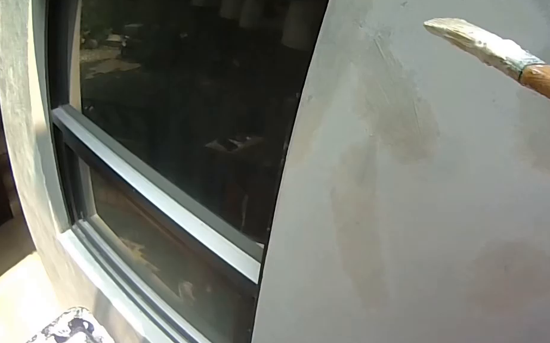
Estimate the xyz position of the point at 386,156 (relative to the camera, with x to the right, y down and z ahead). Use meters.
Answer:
(0.098, -0.015, 0.318)

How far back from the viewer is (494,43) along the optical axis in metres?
0.159

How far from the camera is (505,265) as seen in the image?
0.268 m

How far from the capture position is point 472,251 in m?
0.286

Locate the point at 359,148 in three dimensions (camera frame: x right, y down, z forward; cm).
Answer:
(7.7, -2.2, 33.3)

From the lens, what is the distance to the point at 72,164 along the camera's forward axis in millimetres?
1156

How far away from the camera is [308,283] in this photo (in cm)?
43.9

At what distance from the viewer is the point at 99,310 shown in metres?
1.222

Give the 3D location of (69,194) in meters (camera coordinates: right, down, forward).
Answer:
(-0.771, 0.045, 1.213)

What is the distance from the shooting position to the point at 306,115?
364 mm

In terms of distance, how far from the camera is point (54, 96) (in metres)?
1.053

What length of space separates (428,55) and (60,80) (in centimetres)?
116.3

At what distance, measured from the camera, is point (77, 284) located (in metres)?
1.367
